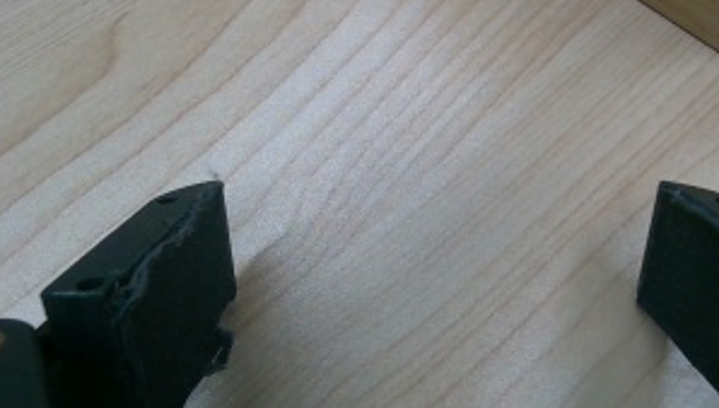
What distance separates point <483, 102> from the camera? around 119 mm
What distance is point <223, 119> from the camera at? around 121 mm
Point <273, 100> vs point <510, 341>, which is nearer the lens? point <510, 341>
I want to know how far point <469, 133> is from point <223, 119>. around 55 mm
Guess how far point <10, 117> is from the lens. around 125 mm
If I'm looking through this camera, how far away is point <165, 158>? around 117 mm
